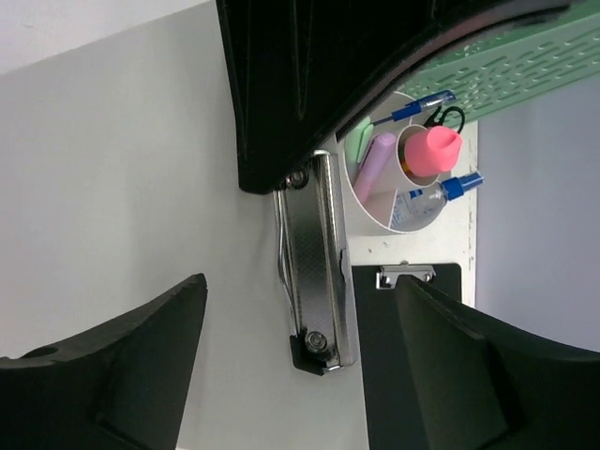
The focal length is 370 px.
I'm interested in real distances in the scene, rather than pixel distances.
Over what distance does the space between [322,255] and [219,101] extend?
0.259 feet

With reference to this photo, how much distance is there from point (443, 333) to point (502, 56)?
34.4 centimetres

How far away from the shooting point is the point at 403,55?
4.11 inches

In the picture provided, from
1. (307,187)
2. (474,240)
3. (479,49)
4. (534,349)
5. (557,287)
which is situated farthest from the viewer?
(474,240)

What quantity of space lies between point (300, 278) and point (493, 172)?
51.2 centimetres

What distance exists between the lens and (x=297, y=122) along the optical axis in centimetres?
12.7

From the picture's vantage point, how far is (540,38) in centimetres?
31.7

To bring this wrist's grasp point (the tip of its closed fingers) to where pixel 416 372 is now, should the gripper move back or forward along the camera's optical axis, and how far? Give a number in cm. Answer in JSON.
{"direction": "back", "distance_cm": 2.5}

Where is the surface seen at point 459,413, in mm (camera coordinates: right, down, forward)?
(38, 46, 90)

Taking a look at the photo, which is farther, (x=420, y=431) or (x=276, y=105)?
(x=420, y=431)

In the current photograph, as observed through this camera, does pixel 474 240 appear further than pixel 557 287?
Yes

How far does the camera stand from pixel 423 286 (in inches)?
5.00

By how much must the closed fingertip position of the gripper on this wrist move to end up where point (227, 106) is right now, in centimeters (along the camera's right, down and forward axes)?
(-3.1, -7.5, 0.9)

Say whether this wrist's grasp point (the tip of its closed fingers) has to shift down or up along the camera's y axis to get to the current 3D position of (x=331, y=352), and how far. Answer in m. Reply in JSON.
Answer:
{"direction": "down", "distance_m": 0.028}

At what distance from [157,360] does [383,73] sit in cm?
10.5

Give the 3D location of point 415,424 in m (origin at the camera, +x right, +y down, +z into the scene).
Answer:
(0.146, 0.258, 0.480)

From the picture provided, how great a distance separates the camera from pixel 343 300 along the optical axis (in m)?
0.15

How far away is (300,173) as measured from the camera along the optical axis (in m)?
0.14

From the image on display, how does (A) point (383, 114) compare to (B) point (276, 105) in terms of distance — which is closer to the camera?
(B) point (276, 105)

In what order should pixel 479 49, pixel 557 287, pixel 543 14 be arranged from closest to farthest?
pixel 543 14 < pixel 479 49 < pixel 557 287

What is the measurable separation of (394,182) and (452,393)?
0.929 feet

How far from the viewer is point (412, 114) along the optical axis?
15.19 inches

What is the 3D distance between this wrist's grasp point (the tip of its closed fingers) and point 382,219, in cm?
23.8

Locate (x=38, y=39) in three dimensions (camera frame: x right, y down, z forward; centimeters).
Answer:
(-22.9, -16.2, 31.4)

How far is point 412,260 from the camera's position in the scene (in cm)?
50.1

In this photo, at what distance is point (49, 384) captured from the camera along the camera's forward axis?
0.194ft

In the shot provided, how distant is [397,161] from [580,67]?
8.05 inches
